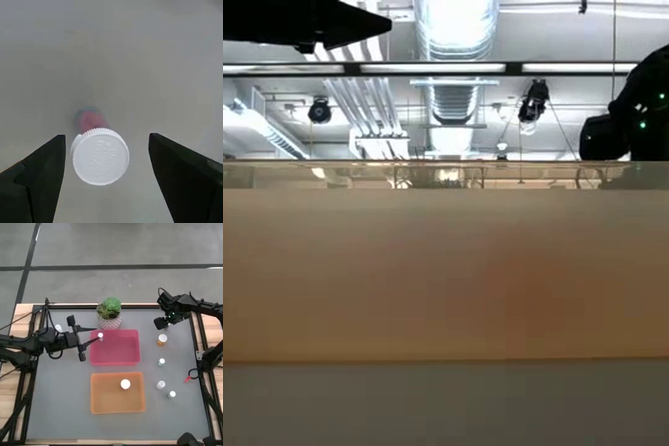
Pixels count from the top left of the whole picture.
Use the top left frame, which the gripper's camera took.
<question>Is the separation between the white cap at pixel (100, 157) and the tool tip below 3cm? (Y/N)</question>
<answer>Y</answer>
